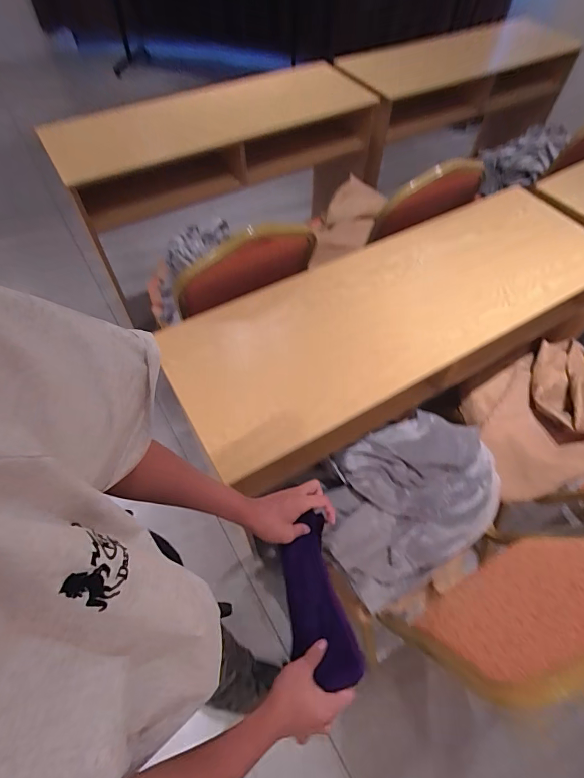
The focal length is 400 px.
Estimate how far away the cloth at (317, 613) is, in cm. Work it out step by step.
Edge pixels: (296, 520), (344, 689)
Real size ≈ 26.0 cm
Apparent size = √((344 − 296)² + (689 − 520)²) = 176 px
Depth = focal length × real size / apparent size = 400 × 26.0 / 176 = 59.1 cm
